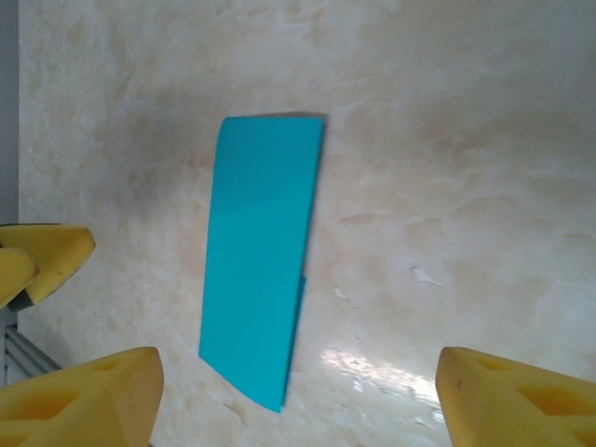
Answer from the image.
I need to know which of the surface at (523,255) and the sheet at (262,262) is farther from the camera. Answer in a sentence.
Checking the surface at (523,255) against the sheet at (262,262), the farther from the camera turns out to be the sheet at (262,262).
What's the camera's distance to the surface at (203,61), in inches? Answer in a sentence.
In this image, the depth of the surface at (203,61) is roughly 11.6 inches.
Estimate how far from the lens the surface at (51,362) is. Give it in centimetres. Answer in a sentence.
The surface at (51,362) has a depth from the camera of 52.3 centimetres.
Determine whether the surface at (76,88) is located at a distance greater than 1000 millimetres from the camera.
no
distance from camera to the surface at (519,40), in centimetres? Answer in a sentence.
The range from the camera to the surface at (519,40) is 16.1 centimetres.
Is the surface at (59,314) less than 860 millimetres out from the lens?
yes
